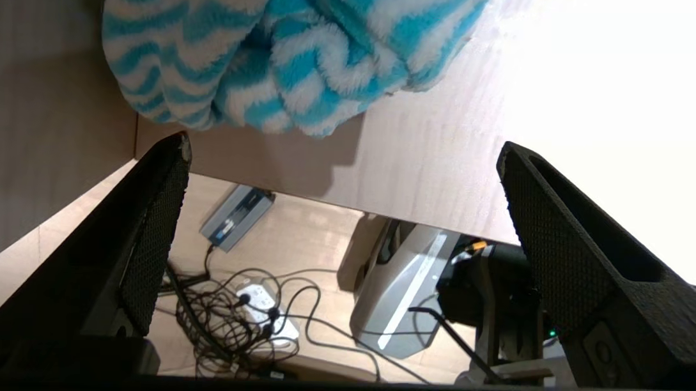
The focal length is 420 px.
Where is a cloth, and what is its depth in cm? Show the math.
Location: (273, 25)
Edge pixels: (103, 34), (466, 34)
Size in pixels = 466 - 103 = 363 px
Real size ≈ 13.3 cm
Depth = focal length · real size / size in pixels = 420 · 13.3 / 363 = 15.4 cm
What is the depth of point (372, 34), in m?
0.127
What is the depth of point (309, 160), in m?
0.262
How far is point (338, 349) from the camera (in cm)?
126.7
